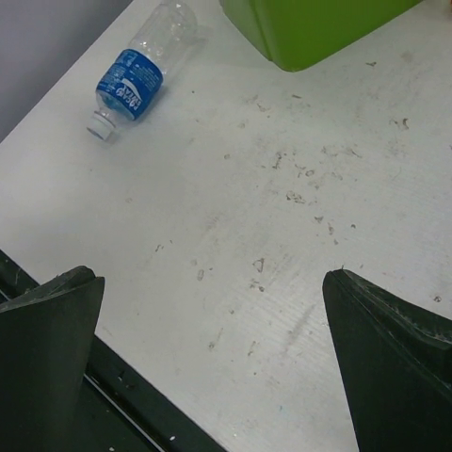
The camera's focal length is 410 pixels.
1. Find x, y, z, in cm, such that the bottle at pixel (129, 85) is at the fingertip point plus (x, y, z) along the camera axes x forward, y right, z up.
(36.4, -11.0, 19.5)
